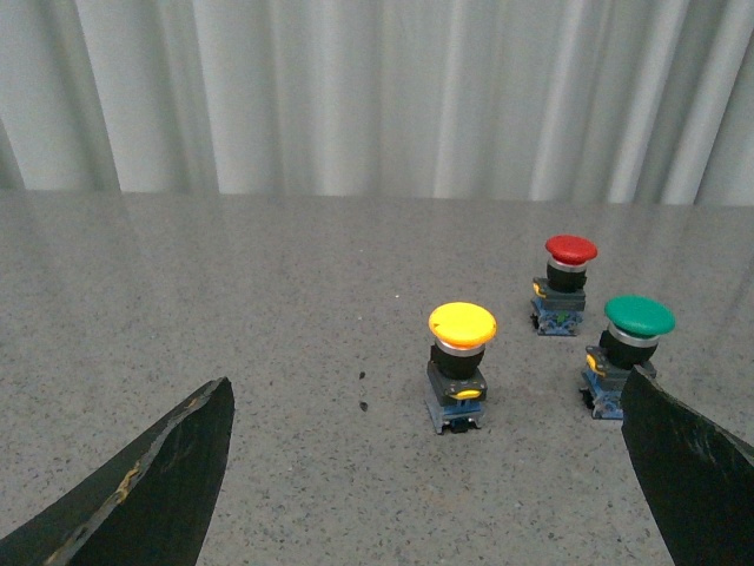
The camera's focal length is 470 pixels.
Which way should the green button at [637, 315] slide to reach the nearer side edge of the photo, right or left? right
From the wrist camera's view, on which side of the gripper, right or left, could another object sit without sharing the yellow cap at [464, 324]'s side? left
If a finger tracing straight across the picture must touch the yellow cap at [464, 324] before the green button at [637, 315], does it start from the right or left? left
